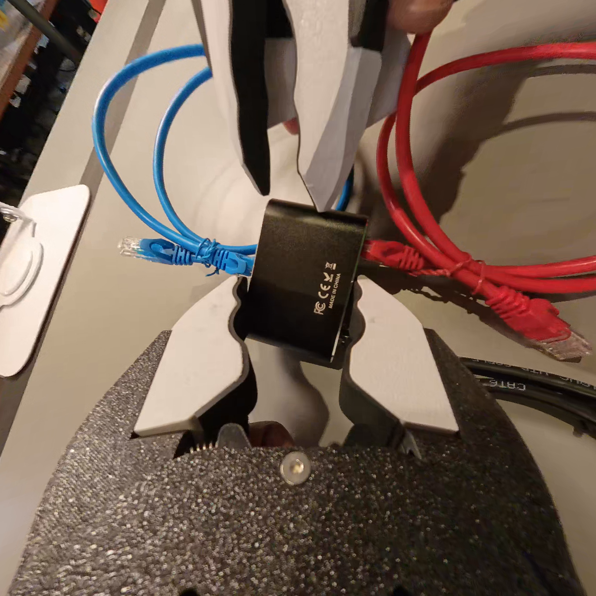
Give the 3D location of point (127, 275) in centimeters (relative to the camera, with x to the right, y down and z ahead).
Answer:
(-16.0, -2.1, 23.4)

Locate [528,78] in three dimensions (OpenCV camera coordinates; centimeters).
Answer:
(13.4, -12.7, 14.5)

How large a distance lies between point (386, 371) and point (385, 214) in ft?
0.373

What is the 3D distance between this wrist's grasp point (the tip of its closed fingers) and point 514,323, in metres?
0.102

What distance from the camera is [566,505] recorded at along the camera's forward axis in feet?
0.317

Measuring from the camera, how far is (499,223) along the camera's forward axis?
13.1cm

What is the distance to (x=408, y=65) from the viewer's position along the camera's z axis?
10.0cm

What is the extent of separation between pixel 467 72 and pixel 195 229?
222 mm

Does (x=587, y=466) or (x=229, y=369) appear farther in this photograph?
(x=587, y=466)

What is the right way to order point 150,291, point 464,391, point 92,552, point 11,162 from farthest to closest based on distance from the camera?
point 11,162 > point 150,291 > point 464,391 > point 92,552

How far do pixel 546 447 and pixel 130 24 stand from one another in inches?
26.68

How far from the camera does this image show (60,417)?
216mm

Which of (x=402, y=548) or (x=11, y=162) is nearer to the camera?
(x=402, y=548)

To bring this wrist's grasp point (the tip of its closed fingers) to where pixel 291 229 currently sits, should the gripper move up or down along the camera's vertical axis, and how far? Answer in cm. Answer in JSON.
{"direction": "up", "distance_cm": 2.3}

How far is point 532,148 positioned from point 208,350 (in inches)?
7.50

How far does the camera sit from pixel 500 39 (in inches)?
6.18

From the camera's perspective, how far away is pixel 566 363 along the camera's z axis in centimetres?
10.7

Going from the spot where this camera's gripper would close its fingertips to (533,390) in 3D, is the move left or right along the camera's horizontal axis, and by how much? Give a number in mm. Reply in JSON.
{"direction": "right", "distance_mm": 98}

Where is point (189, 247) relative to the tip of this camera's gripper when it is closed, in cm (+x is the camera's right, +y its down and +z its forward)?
(-6.3, -1.9, 0.2)

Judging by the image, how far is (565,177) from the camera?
0.411 ft

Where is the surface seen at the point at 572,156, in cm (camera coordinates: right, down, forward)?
(13.9, -7.2, 12.6)

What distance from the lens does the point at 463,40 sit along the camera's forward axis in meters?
0.167

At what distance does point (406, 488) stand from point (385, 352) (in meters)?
0.039

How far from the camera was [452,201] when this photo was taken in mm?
143

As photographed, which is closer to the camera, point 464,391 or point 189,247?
point 464,391

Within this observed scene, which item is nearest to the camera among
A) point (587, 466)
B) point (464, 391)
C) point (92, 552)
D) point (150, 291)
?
point (92, 552)
